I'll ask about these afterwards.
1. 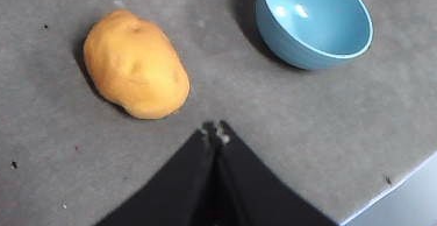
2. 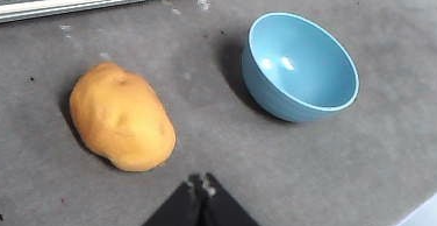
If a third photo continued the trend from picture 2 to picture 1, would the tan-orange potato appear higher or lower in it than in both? higher
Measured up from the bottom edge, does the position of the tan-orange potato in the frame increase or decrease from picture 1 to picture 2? decrease
